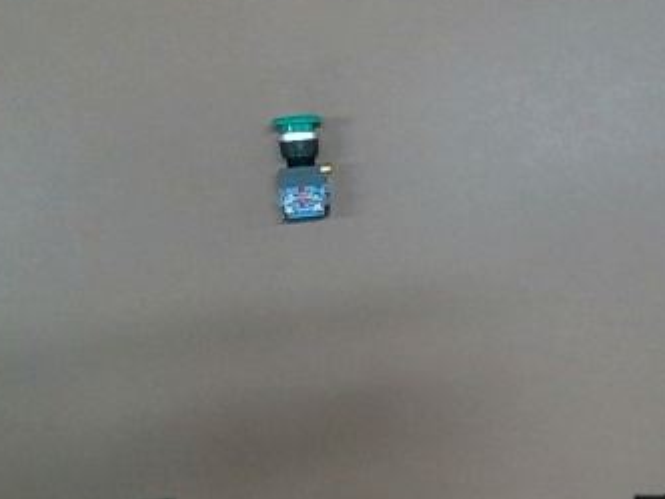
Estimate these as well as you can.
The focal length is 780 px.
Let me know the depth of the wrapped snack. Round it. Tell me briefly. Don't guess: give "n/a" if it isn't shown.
n/a

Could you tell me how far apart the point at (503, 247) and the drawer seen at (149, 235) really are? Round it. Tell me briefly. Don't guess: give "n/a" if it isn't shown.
n/a

